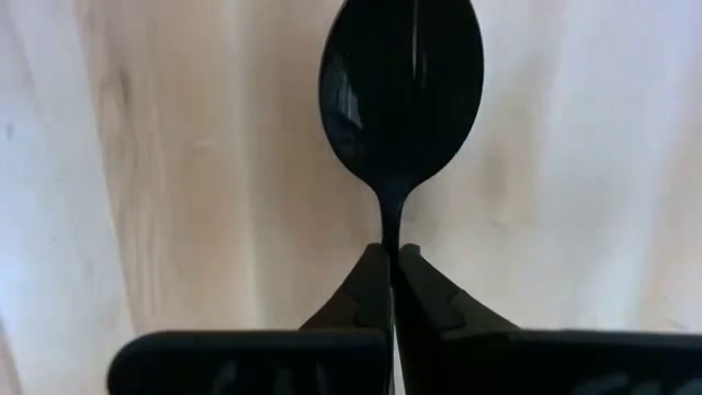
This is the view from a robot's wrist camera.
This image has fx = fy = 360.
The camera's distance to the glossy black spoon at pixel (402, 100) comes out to 3.6 inches.
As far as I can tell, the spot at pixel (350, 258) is 4.7 inches from the camera.
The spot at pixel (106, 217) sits 4.5 inches from the camera.
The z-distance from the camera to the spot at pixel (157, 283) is 4.8 inches.
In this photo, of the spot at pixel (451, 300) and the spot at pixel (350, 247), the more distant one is the spot at pixel (350, 247).
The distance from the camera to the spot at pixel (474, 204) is 4.5 inches.
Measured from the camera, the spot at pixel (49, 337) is 5.0 inches away.
